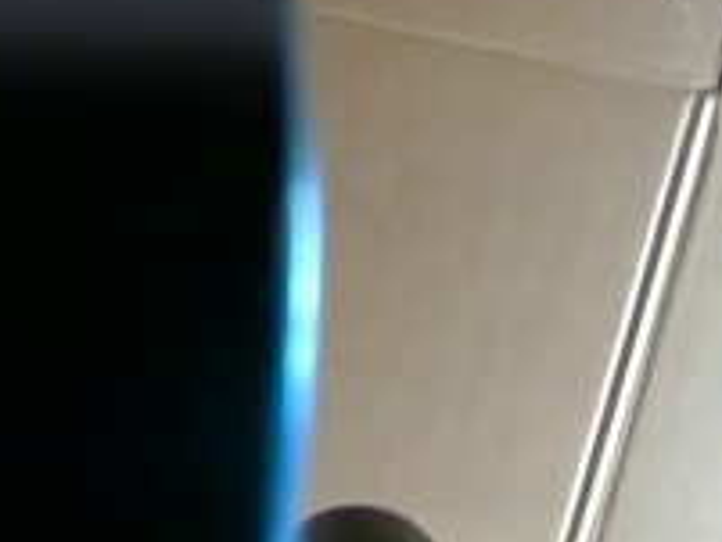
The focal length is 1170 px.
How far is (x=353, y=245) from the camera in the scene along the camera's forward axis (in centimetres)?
92.9

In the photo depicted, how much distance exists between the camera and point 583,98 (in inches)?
36.08

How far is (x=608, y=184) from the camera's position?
3.052 feet

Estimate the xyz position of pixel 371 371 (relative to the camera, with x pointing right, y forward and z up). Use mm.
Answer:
(4, 950, -78)

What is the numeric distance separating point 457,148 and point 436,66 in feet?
0.212

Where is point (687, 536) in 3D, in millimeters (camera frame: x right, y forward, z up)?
(242, 993, -202)

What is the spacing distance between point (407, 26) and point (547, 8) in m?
0.101

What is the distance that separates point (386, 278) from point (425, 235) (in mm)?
45

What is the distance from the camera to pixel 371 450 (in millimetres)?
964

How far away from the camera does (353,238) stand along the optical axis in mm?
927

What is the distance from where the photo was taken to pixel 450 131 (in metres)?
0.916

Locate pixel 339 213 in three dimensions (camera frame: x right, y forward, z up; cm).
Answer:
(-2.0, 92.3, 4.5)

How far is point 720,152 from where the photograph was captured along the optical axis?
93.0 cm

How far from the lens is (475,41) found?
0.903 metres

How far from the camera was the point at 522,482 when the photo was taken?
38.45 inches
